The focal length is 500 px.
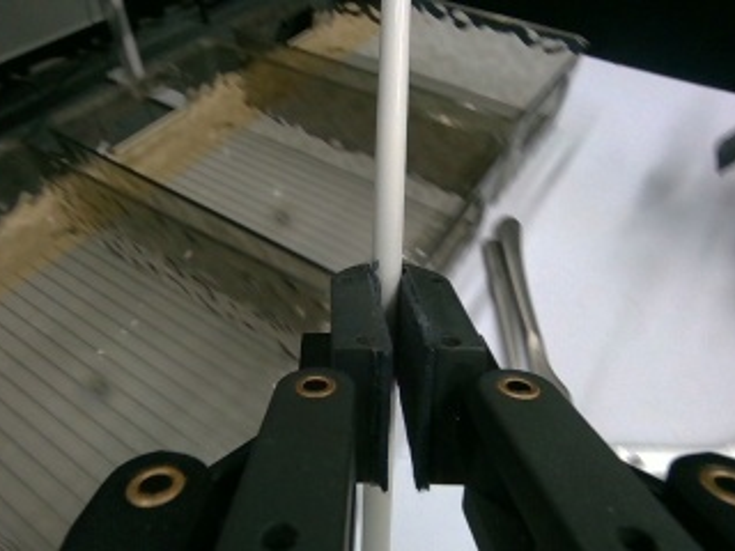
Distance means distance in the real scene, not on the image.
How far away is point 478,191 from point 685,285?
0.533 ft

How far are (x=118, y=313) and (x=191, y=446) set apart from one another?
4.17 inches

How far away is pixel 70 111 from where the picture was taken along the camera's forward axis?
12.82 inches

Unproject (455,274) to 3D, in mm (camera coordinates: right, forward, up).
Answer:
(59, 342, 1)

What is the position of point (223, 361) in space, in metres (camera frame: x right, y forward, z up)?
(-0.084, 0.288, -0.051)

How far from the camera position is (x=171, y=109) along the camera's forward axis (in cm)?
39.9

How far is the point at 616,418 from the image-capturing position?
0.916 feet

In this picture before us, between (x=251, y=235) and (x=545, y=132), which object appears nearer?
(x=251, y=235)

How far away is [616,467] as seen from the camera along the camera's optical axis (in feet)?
0.189

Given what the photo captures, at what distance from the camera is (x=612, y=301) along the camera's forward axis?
1.088 ft

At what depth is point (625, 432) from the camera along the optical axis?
27.4cm

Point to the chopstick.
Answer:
[389, 138]

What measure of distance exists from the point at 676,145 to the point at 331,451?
49.6 centimetres

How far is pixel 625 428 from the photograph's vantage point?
0.905 ft

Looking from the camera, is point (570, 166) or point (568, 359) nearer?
point (568, 359)

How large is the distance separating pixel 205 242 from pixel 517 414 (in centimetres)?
22.8

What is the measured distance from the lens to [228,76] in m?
0.439

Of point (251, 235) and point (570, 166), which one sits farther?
point (570, 166)
